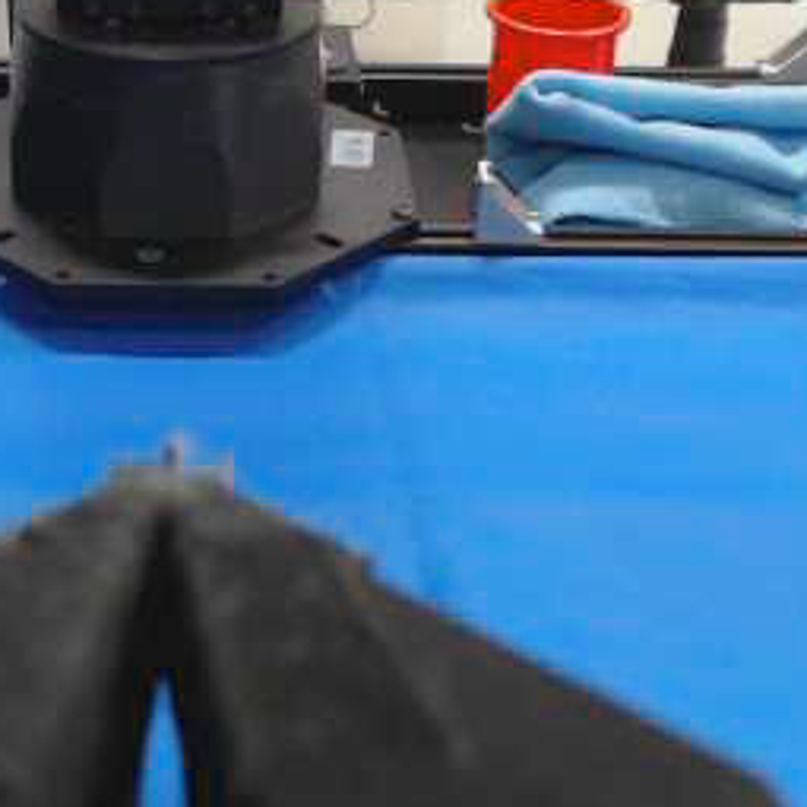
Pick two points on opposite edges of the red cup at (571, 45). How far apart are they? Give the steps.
True size ~ 5.3 cm
Endpoints: (492, 45), (618, 45)
Size in pixels = 618 - 492 = 126 px
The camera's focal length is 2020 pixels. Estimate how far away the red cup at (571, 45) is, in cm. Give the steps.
Distance = focal length * true size / size in pixels = 2020 * 5.3 / 126 = 85.0 cm
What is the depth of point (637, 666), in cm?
55.0
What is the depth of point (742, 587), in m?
0.583
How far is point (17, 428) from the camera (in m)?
0.654
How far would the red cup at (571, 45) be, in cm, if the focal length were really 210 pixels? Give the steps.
Distance = focal length * true size / size in pixels = 210 * 5.3 / 126 = 8.8 cm
